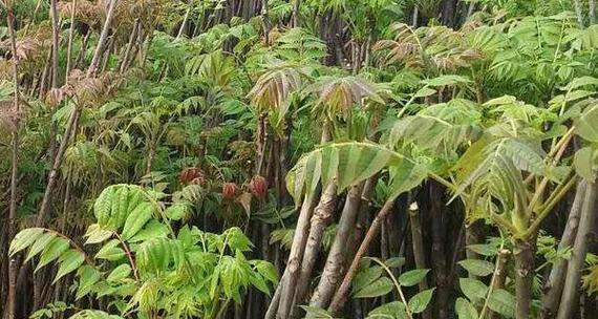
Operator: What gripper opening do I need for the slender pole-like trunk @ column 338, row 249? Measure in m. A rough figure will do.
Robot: Approximately 0.03 m.
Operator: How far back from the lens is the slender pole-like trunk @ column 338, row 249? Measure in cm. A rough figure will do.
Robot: Approximately 244 cm.
